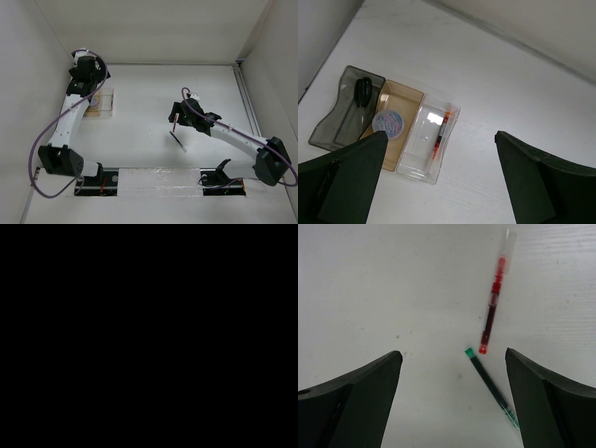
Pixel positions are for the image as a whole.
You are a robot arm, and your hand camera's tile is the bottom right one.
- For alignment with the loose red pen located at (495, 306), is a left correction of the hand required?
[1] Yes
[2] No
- [2] No
